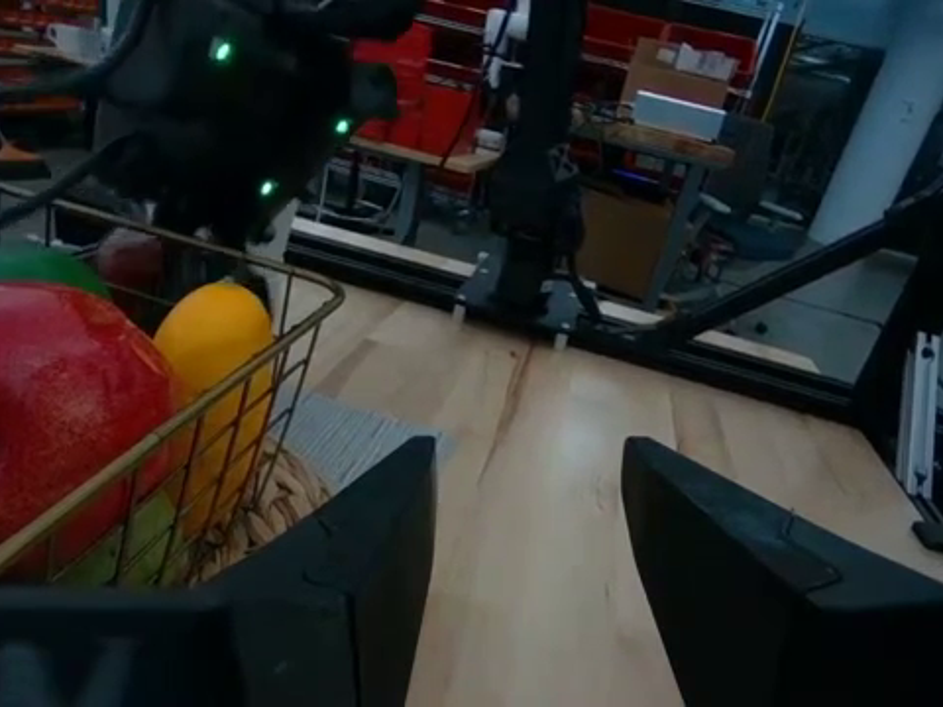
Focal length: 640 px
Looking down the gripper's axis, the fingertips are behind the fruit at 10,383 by 0.043 metres.
